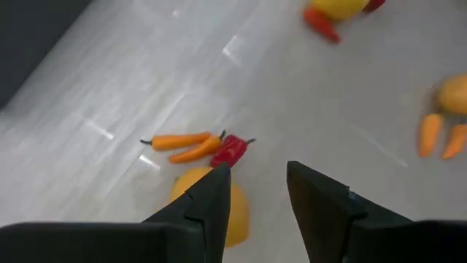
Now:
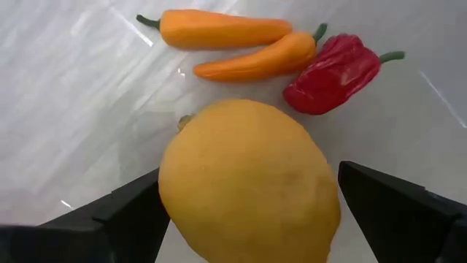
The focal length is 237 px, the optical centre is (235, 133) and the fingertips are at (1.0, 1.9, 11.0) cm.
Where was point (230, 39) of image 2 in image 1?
[184, 143]
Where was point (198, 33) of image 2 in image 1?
[169, 143]
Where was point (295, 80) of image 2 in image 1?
[214, 156]
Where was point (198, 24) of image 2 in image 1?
[169, 140]
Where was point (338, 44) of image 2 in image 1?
[228, 139]
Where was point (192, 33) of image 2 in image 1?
[167, 144]
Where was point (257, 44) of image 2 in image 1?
[195, 143]
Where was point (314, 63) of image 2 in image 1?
[221, 147]
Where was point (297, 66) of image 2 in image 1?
[213, 150]
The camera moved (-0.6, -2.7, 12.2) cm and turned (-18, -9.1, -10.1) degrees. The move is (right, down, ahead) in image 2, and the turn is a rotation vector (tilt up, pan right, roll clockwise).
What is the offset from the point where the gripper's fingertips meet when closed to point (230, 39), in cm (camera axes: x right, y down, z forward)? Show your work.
Same point in image 1: (184, 143)
Lens distortion: small
Corrected for the turn = (184, 143) rotated by (18, 9.1, 10.1) degrees = (227, 62)
Shift in y = 62 − 39 = 23 px
Pixels from centre = 62 − 133 = -71 px
Depth = (focal length × move down − pixels from centre × move ahead) / shift = (237 × (-2.7) − (-71) × 12.2) / 23 = (-639.9 − (-866.2)) / 23 = 226.3 / 23 = 9.8 cm
Right of the camera = (x − centre x) × depth / focal length = (230 − 235) × 9.8 / 237 = -0.2 cm
Down from the camera = (y − centre y) × depth / focal length = (39 − 133) × 9.8 / 237 = -3.9 cm
Offset = (right, down, depth) − fingertips = (-0.2, -3.9, 9.8) − (1.0, 1.9, 11.0) = (-1.2, -5.8, -1.2) cm
Would closing now pinch that exact spot? no
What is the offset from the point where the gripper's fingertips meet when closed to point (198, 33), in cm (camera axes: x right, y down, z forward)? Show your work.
Same point in image 1: (169, 143)
Lens distortion: small
Corrected for the turn = (169, 143) rotated by (18, 9.1, 10.1) degrees = (212, 59)
Shift in y = 59 − 33 = 26 px
Pixels from centre = 59 − 133 = -74 px
Depth = (focal length × move down − pixels from centre × move ahead) / shift = (237 × (-2.7) − (-74) × 12.2) / 26 = (-639.9 − (-902.8)) / 26 = 262.9 / 26 = 10.1 cm
Right of the camera = (x − centre x) × depth / focal length = (198 − 235) × 10.1 / 237 = -1.6 cm
Down from the camera = (y − centre y) × depth / focal length = (33 − 133) × 10.1 / 237 = -4.3 cm
Offset = (right, down, depth) − fingertips = (-1.6, -4.3, 10.1) − (1.0, 1.9, 11.0) = (-2.6, -6.2, -0.9) cm
Would closing now pinch that exact spot? no
